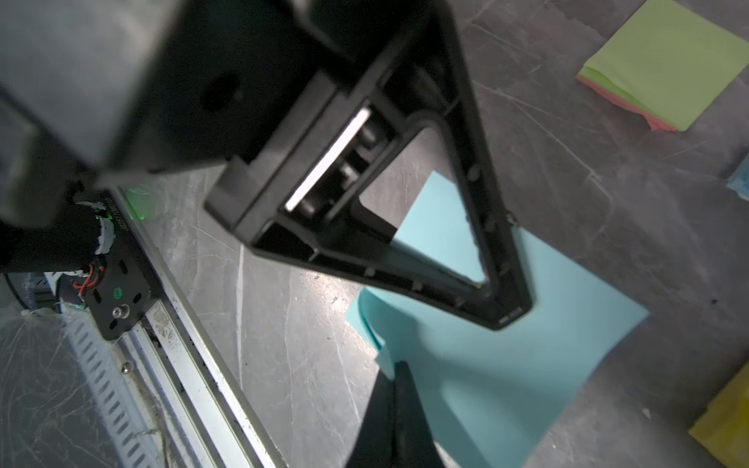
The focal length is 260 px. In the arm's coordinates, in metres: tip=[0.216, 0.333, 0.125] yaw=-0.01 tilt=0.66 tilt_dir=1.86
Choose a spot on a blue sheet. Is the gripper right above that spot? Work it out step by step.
Blue sheet: at (497, 382)
Where the gripper would land: (420, 324)
Gap right in the image: about 0.038 m
Gap up in the image: about 0.000 m
Image right, in the arm's axes = (cos(yaw), sin(yaw)) = (cos(-0.01), sin(-0.01)) = (1.000, -0.010)
Image up, in the arm's axes = (-sin(yaw), cos(yaw)) = (0.010, 1.000)
Move = gap right * image right + gap up * image up = 0.038 * (1.000, -0.010) + 0.000 * (0.010, 1.000) = (0.038, 0.000) m
Goal = tip + move = (0.216, 0.333) + (0.038, 0.000) = (0.254, 0.333) m
Length of the move = sqrt(0.038^2 + 0.000^2) = 0.038 m
Lined up (within 0.02 m)? 0.038 >= 0.02, so no
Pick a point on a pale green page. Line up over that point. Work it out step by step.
Pale green page: at (669, 59)
Where the gripper would land: (420, 324)
Gap right in the image: about 0.176 m
Gap up in the image: about 0.175 m
Image right, in the arm's axes = (cos(yaw), sin(yaw)) = (cos(-0.01), sin(-0.01)) = (1.000, -0.010)
Image up, in the arm's axes = (-sin(yaw), cos(yaw)) = (0.010, 1.000)
Move = gap right * image right + gap up * image up = 0.176 * (1.000, -0.010) + 0.175 * (0.010, 1.000) = (0.178, 0.173) m
Goal = tip + move = (0.216, 0.333) + (0.178, 0.173) = (0.394, 0.506) m
Length of the move = sqrt(0.178^2 + 0.173^2) = 0.248 m
Lined up already (within 0.02 m)? 0.248 >= 0.02, so no
